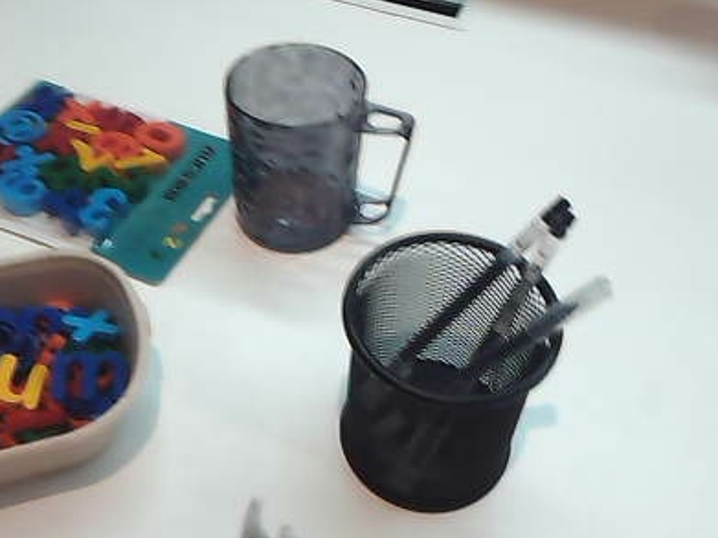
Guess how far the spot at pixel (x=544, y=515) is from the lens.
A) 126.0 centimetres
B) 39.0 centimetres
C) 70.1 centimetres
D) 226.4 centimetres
B)
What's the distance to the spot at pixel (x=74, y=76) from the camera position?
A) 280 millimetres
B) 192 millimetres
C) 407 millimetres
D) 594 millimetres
D)
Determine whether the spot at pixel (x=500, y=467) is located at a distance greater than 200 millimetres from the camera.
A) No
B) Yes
B)
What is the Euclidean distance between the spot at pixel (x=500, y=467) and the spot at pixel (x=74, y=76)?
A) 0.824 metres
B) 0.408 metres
B)
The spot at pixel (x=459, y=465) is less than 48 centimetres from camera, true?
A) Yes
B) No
A)
